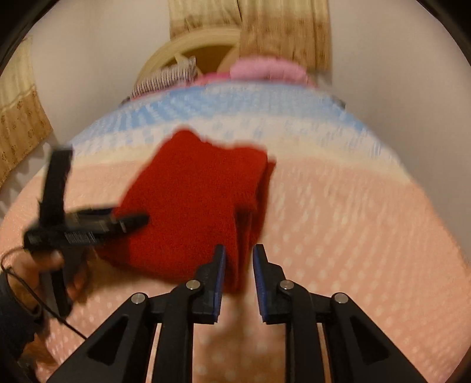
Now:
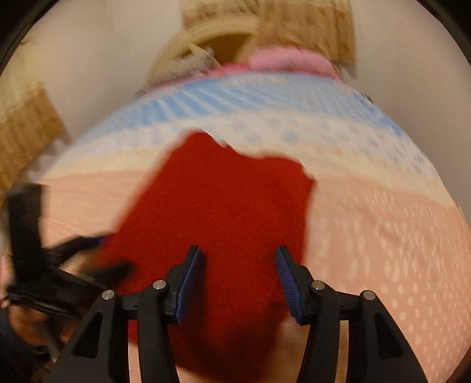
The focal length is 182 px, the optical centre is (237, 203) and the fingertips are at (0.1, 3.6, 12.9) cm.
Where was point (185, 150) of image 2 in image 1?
[173, 143]
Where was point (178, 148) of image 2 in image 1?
[168, 141]
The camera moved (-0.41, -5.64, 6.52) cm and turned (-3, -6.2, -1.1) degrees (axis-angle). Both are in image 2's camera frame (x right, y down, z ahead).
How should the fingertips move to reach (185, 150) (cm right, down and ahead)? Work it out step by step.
Match in image 1: (173, 143)
Lens distortion: too large to triangulate
Depth ≈ 24.8 cm
Right of the camera ≈ -7.6 cm
Down from the camera ≈ -7.5 cm
From the fingertips = (right, down, depth) - fingertips = (-7.6, -7.5, 24.8) - (0.1, 3.6, 12.9) = (-7.7, -11.1, 11.9) cm
Would the fingertips close on that exact spot? no
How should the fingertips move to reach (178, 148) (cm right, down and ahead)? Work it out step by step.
Match in image 1: (168, 141)
Lens distortion: too large to triangulate
Depth ≈ 25.4 cm
Right of the camera ≈ -8.8 cm
Down from the camera ≈ -8.1 cm
From the fingertips = (right, down, depth) - fingertips = (-8.8, -8.1, 25.4) - (0.1, 3.6, 12.9) = (-8.9, -11.7, 12.5) cm
Would the fingertips close on that exact spot? no
